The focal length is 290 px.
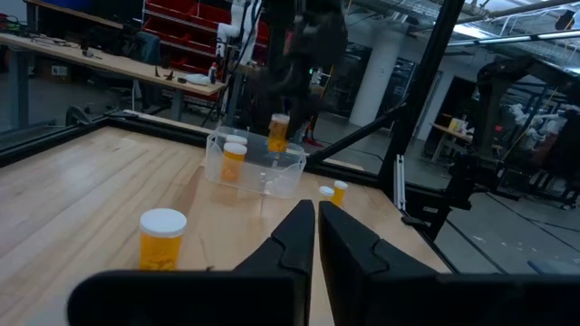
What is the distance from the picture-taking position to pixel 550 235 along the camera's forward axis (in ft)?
11.689

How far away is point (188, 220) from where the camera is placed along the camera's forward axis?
0.419 metres

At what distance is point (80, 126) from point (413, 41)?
5.513 meters

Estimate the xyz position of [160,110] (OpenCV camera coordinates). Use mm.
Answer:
(-1557, -674, 3468)

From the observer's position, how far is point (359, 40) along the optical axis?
16.330ft

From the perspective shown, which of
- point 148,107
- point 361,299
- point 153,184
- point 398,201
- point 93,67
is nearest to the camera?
point 361,299

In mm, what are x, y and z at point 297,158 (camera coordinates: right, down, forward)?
(12, -19, 629)

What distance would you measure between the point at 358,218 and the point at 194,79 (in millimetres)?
2101

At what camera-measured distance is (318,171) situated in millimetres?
791

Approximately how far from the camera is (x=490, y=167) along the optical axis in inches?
29.35

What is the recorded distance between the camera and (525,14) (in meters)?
4.387

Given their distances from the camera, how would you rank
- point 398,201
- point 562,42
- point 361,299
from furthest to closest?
point 562,42 → point 398,201 → point 361,299

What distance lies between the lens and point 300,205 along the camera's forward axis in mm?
98

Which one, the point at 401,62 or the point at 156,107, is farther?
the point at 401,62

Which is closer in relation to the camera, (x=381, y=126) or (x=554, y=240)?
(x=381, y=126)

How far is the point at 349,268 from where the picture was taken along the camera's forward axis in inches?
2.71

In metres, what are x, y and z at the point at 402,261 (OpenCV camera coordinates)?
(0.024, 0.020, 0.063)

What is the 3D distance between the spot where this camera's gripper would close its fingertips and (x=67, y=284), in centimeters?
28.1

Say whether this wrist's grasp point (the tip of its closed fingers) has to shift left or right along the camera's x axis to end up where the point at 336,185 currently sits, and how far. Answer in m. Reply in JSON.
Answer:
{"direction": "right", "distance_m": 0.077}

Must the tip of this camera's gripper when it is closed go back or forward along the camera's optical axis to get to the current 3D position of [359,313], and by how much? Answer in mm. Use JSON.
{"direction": "back", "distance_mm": 46}

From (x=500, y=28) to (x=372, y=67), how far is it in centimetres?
206.9

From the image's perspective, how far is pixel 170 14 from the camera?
331.9cm

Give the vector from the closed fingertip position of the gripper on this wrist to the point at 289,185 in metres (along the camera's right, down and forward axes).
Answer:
(-0.015, 0.017, 0.470)

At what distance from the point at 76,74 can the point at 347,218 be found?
14.869 ft

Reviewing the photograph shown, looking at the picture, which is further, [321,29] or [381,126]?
[381,126]

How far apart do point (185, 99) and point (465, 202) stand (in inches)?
84.53

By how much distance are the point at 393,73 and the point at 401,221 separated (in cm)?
495.7
